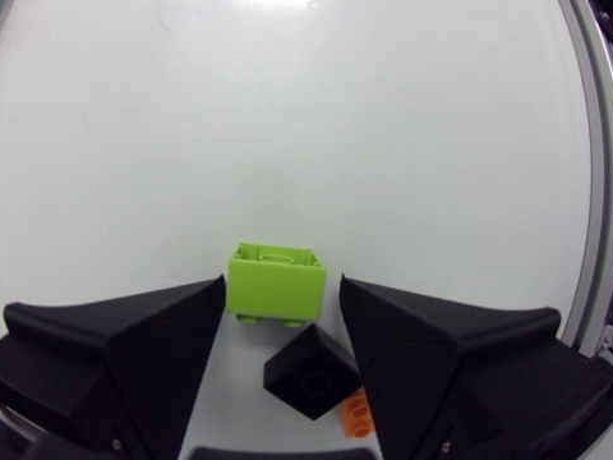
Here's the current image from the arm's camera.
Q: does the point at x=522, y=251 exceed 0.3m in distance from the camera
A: No.
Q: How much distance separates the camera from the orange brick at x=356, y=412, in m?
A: 0.12
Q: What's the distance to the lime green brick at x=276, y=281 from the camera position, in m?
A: 0.09
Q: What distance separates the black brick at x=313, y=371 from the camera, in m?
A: 0.11
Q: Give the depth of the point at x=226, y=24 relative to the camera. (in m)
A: 0.11
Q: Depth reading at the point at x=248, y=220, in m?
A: 0.12
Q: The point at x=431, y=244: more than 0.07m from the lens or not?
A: Yes.
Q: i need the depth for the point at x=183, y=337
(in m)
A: 0.07
